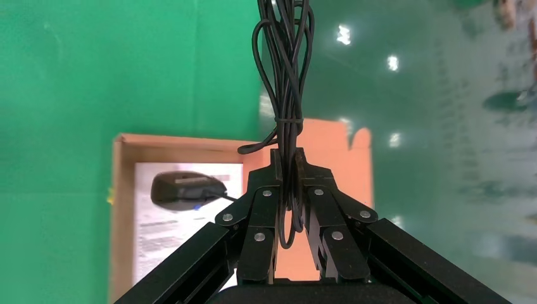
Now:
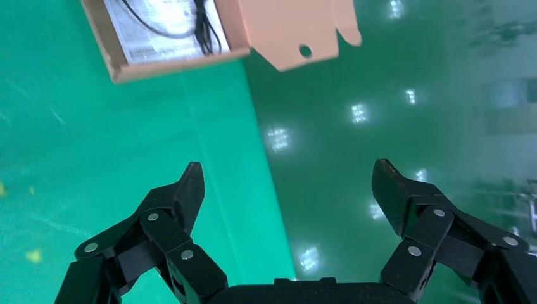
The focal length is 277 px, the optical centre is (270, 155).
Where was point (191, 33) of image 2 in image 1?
hidden
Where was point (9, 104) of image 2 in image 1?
out of view
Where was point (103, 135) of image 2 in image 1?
out of view
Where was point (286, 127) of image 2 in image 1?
out of view
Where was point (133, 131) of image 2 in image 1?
out of view
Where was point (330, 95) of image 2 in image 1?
out of view
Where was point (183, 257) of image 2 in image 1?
on the gripper
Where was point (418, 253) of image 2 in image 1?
on the gripper
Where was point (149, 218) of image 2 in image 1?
on the gripper
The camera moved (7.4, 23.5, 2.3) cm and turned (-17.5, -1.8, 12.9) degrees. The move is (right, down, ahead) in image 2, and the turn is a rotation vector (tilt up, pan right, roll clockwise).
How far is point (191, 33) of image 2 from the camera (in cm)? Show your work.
Match in image 1: hidden, so can't triangulate
Estimated depth ~ 37.5 cm
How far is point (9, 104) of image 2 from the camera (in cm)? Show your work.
Match in image 1: out of view, so can't triangulate
Estimated depth ~ 27.5 cm
